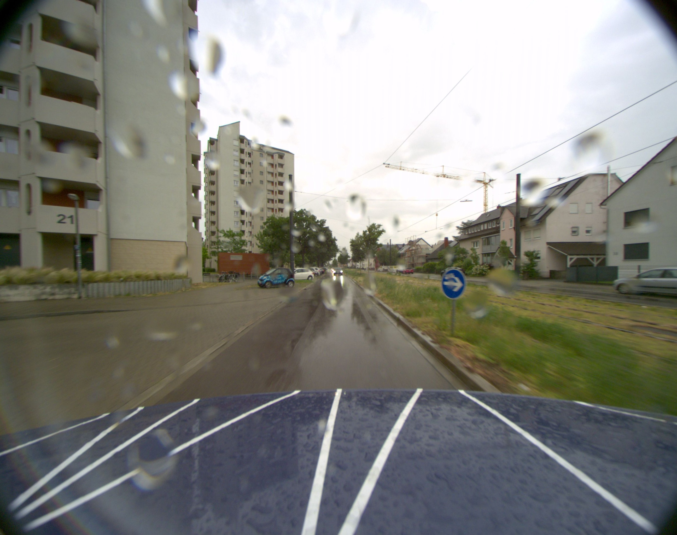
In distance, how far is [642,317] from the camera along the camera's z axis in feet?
26.2

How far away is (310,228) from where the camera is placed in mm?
37026

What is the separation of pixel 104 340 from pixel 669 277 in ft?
72.9

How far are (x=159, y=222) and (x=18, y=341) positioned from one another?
11846 millimetres

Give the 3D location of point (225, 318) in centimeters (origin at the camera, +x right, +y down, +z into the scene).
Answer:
(-373, 159, 778)

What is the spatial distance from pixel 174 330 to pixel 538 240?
37.2 meters

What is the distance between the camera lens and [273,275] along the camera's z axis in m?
17.6

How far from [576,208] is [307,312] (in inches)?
1414

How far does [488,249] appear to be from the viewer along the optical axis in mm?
37735

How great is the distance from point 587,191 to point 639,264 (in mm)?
12714

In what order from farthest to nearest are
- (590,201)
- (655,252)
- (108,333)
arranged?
(590,201) → (655,252) → (108,333)

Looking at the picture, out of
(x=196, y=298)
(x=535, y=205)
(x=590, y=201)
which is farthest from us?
(x=535, y=205)

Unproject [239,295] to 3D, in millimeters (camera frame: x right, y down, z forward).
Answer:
(-5793, 1474, 13669)

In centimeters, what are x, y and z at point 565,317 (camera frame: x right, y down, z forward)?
(753, 159, 794)

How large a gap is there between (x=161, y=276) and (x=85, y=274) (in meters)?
2.92

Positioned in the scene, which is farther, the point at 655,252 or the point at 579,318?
the point at 655,252

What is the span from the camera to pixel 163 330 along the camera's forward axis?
20.6ft

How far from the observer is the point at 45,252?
41.7ft

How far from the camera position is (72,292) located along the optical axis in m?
10.7

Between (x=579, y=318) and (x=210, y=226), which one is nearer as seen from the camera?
(x=579, y=318)

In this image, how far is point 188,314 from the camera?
27.5 feet

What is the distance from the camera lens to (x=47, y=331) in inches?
245
